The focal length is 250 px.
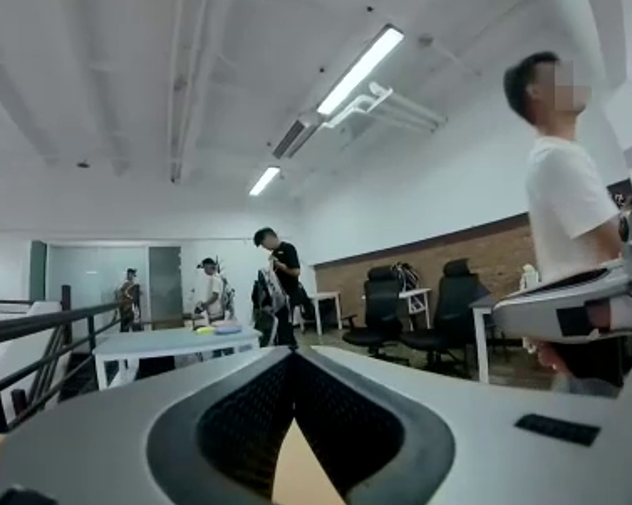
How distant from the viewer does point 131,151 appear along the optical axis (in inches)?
133.83

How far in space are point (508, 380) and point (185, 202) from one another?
551.9cm

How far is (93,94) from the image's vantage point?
77.00 inches

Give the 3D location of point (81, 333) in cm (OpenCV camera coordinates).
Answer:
(-436.8, 167.6, 359.0)

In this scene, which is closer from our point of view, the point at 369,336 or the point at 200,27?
the point at 200,27

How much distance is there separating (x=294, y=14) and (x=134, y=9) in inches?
56.59

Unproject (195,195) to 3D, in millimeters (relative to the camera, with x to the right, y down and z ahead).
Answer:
(-2465, -1139, 4710)

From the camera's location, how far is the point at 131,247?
4.87 m

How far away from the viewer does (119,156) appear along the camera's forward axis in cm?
340.8

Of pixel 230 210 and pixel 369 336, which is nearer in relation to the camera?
pixel 369 336

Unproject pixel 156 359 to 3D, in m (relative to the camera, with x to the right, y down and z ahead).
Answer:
(-1.628, 1.167, 2.276)

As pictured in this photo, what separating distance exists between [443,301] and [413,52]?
99.87 inches

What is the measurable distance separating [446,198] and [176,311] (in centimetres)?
590.2

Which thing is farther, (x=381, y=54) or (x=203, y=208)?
(x=203, y=208)

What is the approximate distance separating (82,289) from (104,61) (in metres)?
4.79

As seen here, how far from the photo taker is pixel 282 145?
2.94 metres

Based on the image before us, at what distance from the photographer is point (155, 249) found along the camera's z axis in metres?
5.26

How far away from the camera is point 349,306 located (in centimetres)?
476.8

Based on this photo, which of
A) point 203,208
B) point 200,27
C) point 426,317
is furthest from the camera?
point 203,208

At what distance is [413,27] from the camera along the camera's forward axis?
1.74 m

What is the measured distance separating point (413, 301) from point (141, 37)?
4277 millimetres

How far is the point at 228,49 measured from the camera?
1934mm

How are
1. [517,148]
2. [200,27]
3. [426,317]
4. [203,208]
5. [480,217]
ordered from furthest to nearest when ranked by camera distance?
[203,208] → [426,317] → [480,217] → [517,148] → [200,27]
